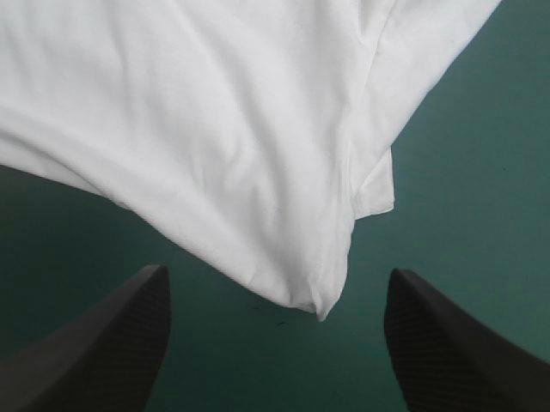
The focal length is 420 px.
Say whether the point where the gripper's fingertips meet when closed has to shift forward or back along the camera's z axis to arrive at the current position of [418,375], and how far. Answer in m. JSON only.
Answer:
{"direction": "back", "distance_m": 0.023}

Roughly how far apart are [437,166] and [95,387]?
24.7 cm

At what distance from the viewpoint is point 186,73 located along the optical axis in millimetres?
265

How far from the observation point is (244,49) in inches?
10.44

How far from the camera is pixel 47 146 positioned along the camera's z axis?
0.27 metres

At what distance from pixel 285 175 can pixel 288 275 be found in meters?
0.06

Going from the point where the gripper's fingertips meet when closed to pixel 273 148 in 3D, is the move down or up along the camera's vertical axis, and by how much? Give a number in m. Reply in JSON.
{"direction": "up", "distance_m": 0.056}

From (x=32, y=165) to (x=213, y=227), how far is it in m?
0.12

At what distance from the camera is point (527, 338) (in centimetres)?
27.9

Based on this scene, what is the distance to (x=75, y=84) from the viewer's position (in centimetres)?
27.2

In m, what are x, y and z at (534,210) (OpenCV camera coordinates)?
(0.167, 0.016, 0.275)

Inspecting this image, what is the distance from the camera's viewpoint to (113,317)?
8.9 cm

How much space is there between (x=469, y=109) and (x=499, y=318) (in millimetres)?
137

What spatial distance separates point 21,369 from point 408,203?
0.803 ft

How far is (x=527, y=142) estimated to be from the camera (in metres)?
0.27

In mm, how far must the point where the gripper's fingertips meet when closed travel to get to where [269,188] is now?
154

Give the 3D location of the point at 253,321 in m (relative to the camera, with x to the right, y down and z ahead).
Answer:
(-0.014, 0.090, 0.283)

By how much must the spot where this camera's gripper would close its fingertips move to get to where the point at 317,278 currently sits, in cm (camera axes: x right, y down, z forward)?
(2.4, 2.2, 12.9)

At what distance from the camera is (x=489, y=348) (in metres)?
0.08

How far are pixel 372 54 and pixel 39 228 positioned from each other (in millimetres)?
242

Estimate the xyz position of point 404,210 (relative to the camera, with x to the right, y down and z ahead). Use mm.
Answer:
(85, 16, 277)

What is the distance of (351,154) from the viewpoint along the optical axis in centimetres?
26.6
